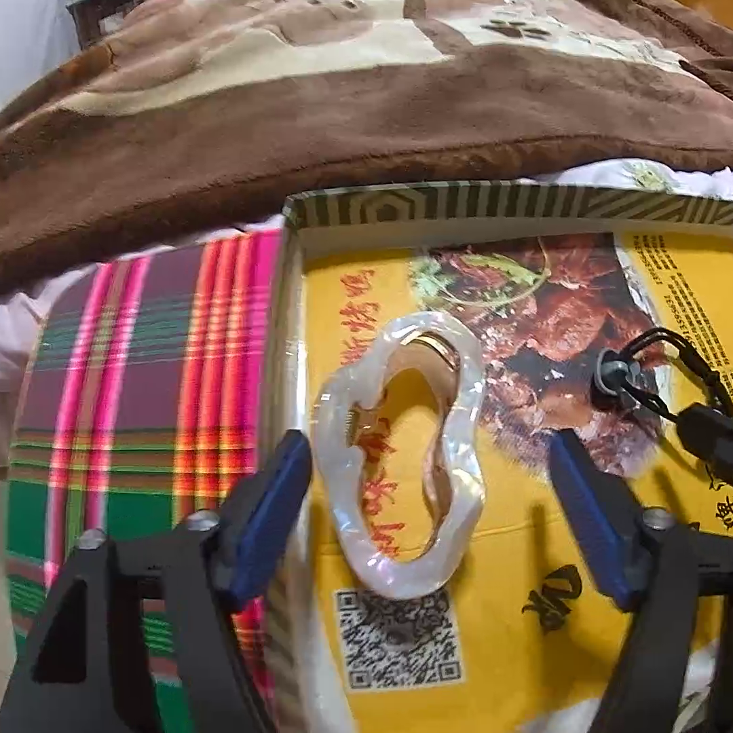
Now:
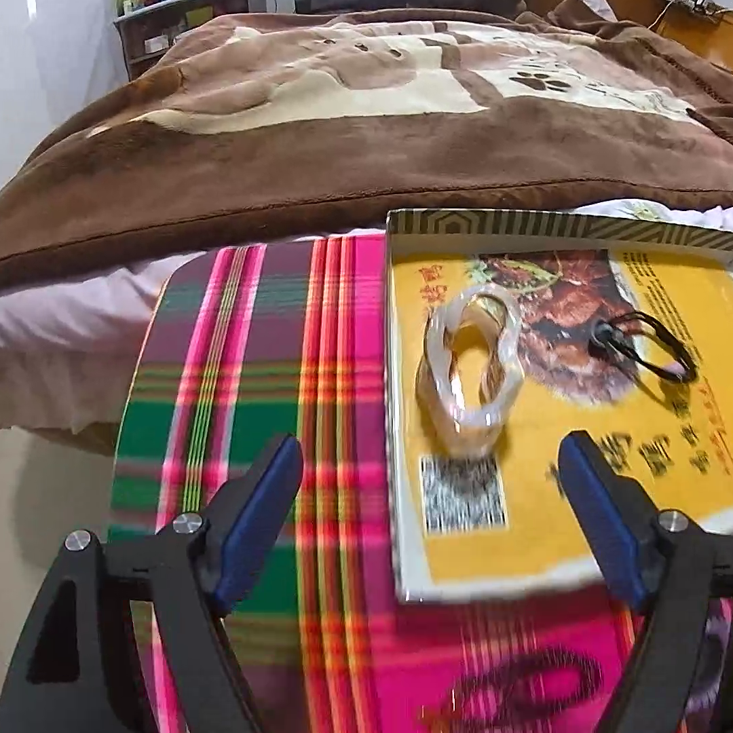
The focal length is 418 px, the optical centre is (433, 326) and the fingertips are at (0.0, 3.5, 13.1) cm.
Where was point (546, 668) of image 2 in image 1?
out of view
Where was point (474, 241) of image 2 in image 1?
[420, 231]
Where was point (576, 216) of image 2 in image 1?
[569, 187]
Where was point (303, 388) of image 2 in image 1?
[178, 475]
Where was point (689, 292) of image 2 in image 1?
[717, 288]
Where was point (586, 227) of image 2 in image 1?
[584, 203]
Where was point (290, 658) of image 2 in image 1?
out of view
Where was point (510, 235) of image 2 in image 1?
[474, 218]
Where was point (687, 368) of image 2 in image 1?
[724, 411]
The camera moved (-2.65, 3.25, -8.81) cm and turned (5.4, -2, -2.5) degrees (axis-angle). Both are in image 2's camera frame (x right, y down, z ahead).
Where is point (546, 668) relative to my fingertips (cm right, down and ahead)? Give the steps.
Match in image 1: out of view, so can't triangulate
Estimated depth ≈ 13.3 cm
Right of the camera ≈ 5.0 cm
Down from the camera ≈ 15.1 cm
Offset = (right, down, depth) - fingertips = (5.0, 15.1, 13.3) - (0.0, 3.5, 13.1) = (5.0, 11.6, 0.2) cm
Between the fingers? no
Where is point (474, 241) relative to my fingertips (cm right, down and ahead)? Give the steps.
Match in image 1: (420, 231)
Lens distortion: small
With the camera's turn undone = (420, 231) rotated by (-5.4, 2, 2.5) degrees = (438, 272)
Parallax in x = 438 - 474 = -36 px
Pixels from centre = 438 - 433 = 5 px
Depth = (focal length · move right - pixels from centre · move ahead) / parallax = (418 · (-2.65) - 5 · (-8.81)) / (-36) = (-1107.7 - (-44.05)) / (-36) = -1063.65 / (-36) = 29.5 cm
Right of the camera = (x - centre x) · depth / focal length = (474 - 433) · 29.5 / 418 = 2.9 cm
Down from the camera = (y - centre y) · depth / focal length = (241 - 326) · 29.5 / 418 = -6.0 cm
Offset = (right, down, depth) - fingertips = (2.9, -6.0, 29.5) - (0.0, 3.5, 13.1) = (2.9, -9.5, 16.4) cm
Between the fingers? no
